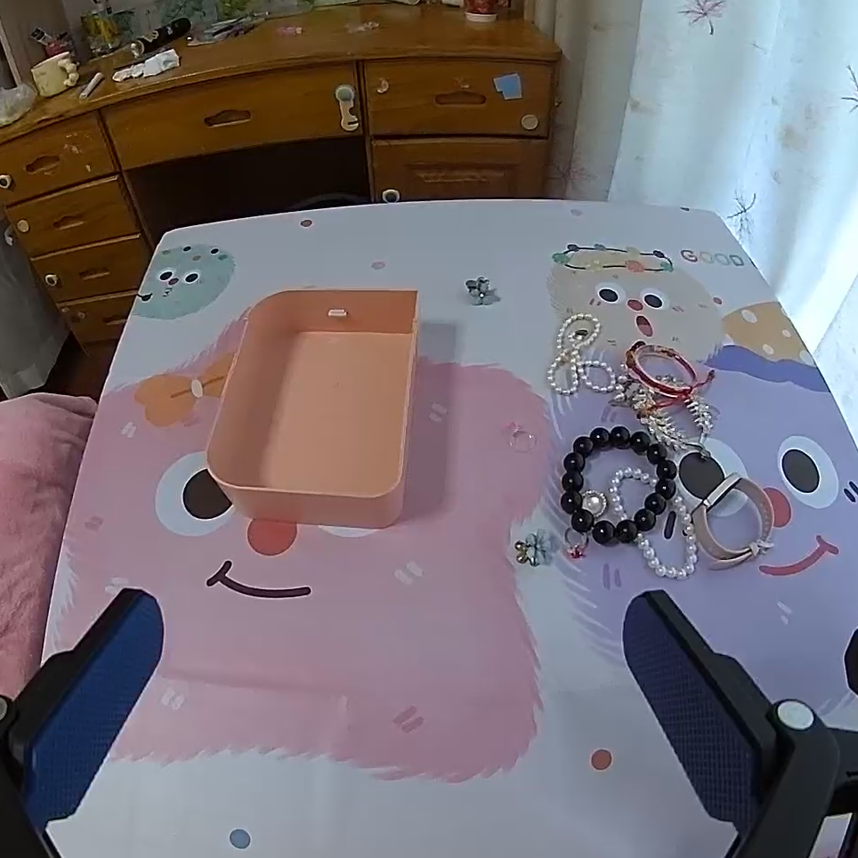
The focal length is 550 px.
Operator: Which horizontal direction in the frame leads the orange box seen at 312,417 to the wooden dresser?
Robot: Right.
Operator: Ignoring horizontal offset, is the orange box seen at 312,417 down or up from the wooden dresser in the frame?
Robot: Down.
Operator: Is the width of the orange box seen at 312,417 under 6 centimeters?
Robot: Nope.
